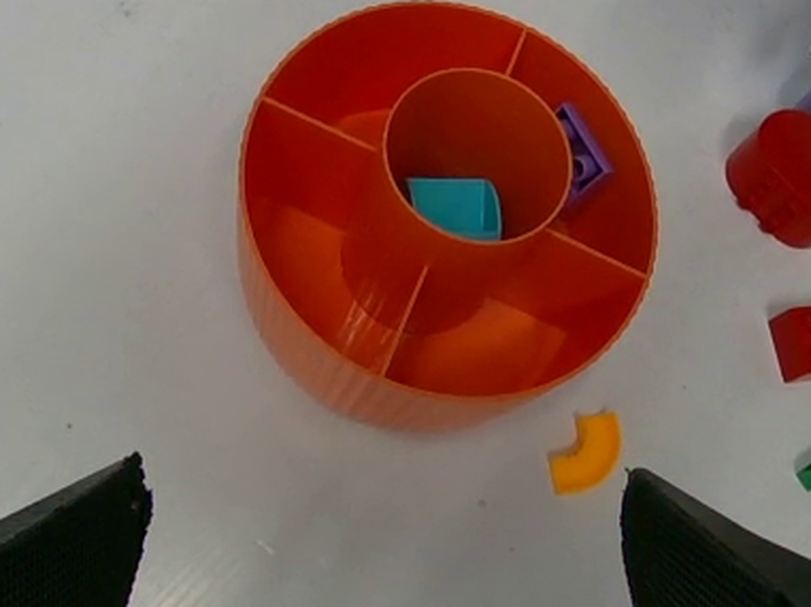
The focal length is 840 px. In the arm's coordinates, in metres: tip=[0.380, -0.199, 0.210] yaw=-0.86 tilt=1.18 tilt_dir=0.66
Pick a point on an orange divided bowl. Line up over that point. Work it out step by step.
Orange divided bowl: pixel (422, 343)
Going straight down, the gripper lands at: (338, 565)
Offset right in the image ~ 0.030 m
Offset up in the image ~ 0.087 m
Image right, in the arm's axes = (cos(yaw), sin(yaw)) = (cos(-0.86), sin(-0.86)) = (0.652, -0.758)
Image up, in the arm's axes = (-sin(yaw), cos(yaw)) = (0.758, 0.652)
Move = offset right * image right + offset up * image up = 0.030 * (0.652, -0.758) + 0.087 * (0.758, 0.652) = (0.086, 0.034) m
Goal = tip + move = (0.380, -0.199) + (0.086, 0.034) = (0.466, -0.165) m
Length of the move = sqrt(0.086**2 + 0.034**2) = 0.092 m
Lined up before moving (within 0.02 m)? 0.092 >= 0.02, so no
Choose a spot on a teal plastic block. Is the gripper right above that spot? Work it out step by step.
Teal plastic block: pixel (460, 205)
Going straight down, the gripper lands at: (338, 565)
Offset right in the image ~ 0.036 m
Offset up in the image ~ 0.120 m
Image right, in the arm's axes = (cos(yaw), sin(yaw)) = (cos(-0.86), sin(-0.86)) = (0.652, -0.758)
Image up, in the arm's axes = (-sin(yaw), cos(yaw)) = (0.758, 0.652)
Move = offset right * image right + offset up * image up = 0.036 * (0.652, -0.758) + 0.120 * (0.758, 0.652) = (0.114, 0.051) m
Goal = tip + move = (0.380, -0.199) + (0.114, 0.051) = (0.494, -0.148) m
Length of the move = sqrt(0.114**2 + 0.051**2) = 0.125 m
Lined up (within 0.02 m)? 0.125 >= 0.02, so no
